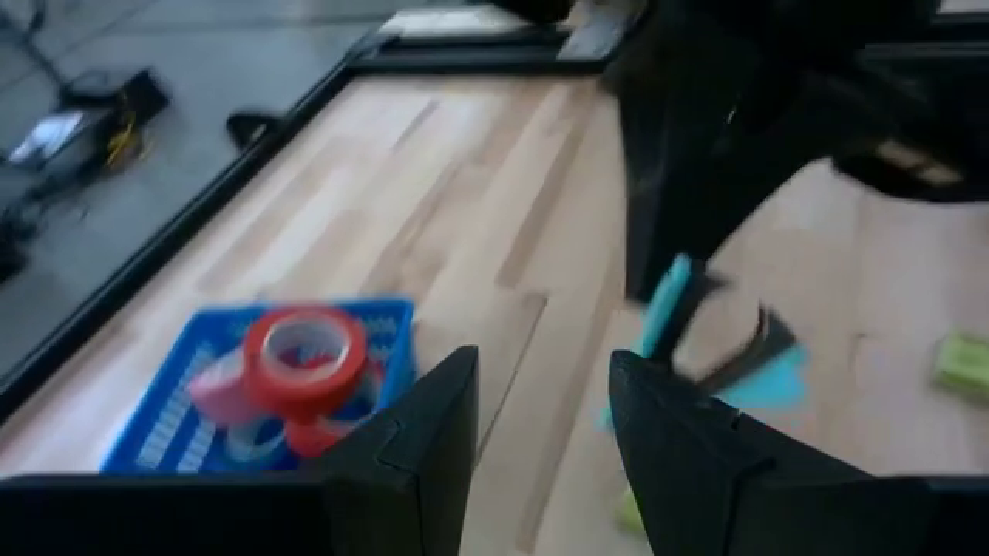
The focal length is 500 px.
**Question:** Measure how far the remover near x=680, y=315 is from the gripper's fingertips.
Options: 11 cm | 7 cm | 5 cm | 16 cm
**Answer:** 5 cm

